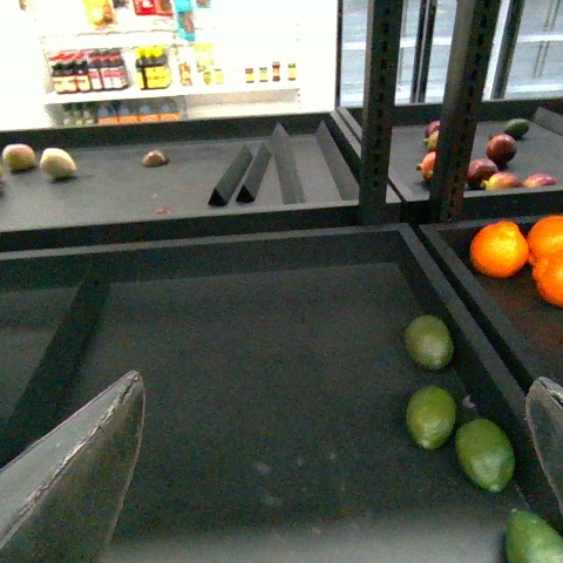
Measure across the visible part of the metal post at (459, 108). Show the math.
True span ≈ 5.9 cm
Edges: (443, 106), (477, 112)
Span in the image = √((477 - 443)² + (112 - 106)²) = 35 px
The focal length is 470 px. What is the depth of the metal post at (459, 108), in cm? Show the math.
Depth = focal length · true span / span in the image = 470 · 5.9 / 35 = 79.2 cm
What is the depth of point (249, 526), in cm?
48.9
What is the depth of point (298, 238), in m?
0.862
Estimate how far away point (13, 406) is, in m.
0.596
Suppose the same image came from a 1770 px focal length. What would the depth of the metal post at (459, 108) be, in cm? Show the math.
Depth = focal length · true span / span in the image = 1770 · 5.9 / 35 = 298.4 cm
